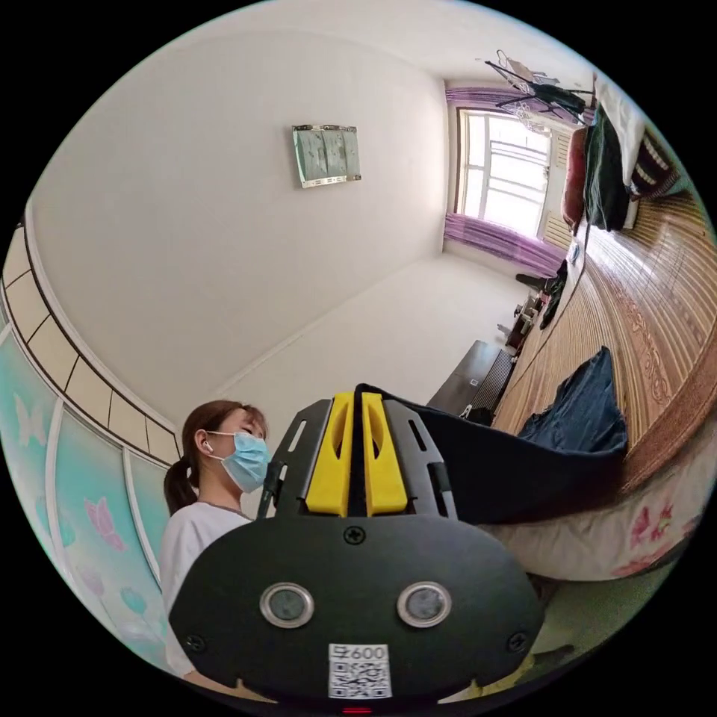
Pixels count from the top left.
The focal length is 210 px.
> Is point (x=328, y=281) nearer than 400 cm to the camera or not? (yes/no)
yes
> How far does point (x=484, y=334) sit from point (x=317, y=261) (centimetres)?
270.1 cm
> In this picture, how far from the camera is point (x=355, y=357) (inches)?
112.1 in
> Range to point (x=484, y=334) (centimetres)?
284.7 cm
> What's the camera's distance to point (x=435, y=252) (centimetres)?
451.3 cm
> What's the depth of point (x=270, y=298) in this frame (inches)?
100.1 in
